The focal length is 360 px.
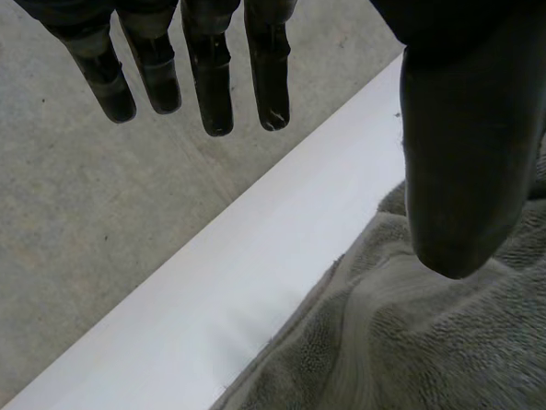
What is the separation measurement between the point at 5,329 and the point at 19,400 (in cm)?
10.7

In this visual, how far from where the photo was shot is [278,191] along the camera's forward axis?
0.623 metres

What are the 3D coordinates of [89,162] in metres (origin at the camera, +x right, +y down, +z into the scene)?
(-0.294, -0.068, 0.579)

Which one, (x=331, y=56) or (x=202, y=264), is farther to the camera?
(x=331, y=56)

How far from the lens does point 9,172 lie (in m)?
0.530

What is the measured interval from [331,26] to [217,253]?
0.549m

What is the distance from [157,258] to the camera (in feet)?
2.105

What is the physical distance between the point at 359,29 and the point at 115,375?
81.0cm

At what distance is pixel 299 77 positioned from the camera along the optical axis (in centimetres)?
75.1

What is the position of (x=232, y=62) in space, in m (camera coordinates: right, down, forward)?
(-0.076, -0.267, 0.679)

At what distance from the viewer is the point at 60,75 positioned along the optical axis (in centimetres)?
55.0

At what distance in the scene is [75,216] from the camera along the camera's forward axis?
0.576 meters

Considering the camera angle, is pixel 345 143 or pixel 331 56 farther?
pixel 331 56

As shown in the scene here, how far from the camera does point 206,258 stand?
565 millimetres

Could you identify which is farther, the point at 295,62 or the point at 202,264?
the point at 295,62

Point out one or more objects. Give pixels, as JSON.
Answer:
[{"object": "towel", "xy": [437, 358]}]

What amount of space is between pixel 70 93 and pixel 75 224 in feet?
0.671

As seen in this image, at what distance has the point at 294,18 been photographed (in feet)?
2.406
